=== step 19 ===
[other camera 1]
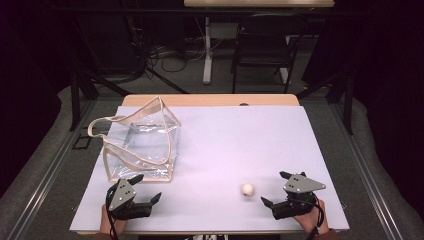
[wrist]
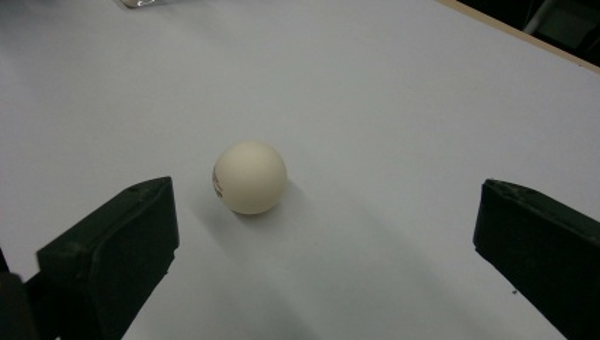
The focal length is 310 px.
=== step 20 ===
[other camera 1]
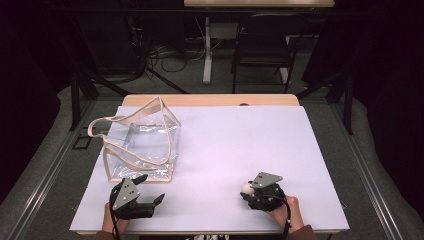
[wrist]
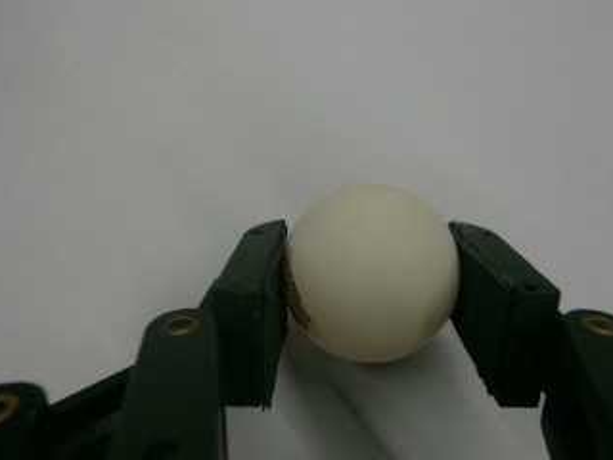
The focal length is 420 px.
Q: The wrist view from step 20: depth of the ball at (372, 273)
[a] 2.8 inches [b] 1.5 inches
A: [a] 2.8 inches
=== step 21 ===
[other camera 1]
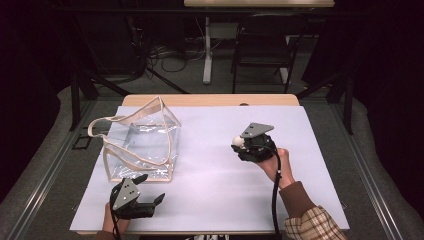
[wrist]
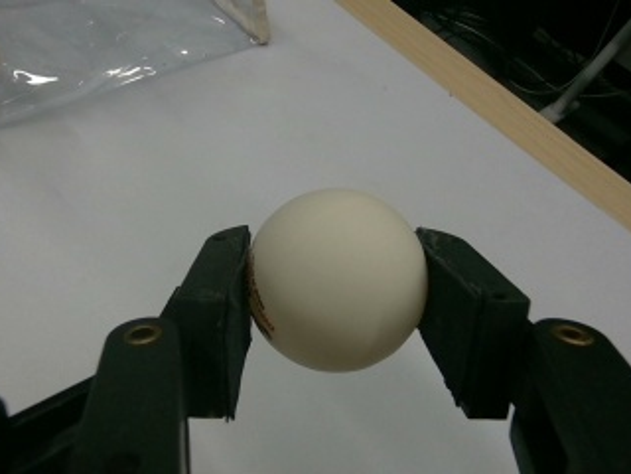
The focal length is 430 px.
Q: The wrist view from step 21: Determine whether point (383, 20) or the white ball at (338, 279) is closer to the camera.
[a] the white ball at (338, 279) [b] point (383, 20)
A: [a] the white ball at (338, 279)
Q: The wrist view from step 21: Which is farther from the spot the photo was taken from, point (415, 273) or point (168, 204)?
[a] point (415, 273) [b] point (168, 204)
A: [b] point (168, 204)
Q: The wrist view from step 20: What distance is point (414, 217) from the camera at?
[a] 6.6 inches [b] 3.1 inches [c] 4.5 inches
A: [b] 3.1 inches
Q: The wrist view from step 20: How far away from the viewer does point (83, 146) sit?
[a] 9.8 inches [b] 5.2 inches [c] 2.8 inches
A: [b] 5.2 inches
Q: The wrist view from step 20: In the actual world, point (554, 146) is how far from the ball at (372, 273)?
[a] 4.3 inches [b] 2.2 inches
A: [a] 4.3 inches
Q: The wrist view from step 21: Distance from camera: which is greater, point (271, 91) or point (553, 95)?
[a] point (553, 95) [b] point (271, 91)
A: [a] point (553, 95)
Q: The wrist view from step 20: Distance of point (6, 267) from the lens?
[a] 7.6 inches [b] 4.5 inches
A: [b] 4.5 inches
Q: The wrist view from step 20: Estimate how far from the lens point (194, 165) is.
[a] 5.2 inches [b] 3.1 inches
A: [a] 5.2 inches
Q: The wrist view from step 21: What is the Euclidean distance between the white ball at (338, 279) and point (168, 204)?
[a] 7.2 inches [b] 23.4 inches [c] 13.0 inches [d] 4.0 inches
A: [a] 7.2 inches
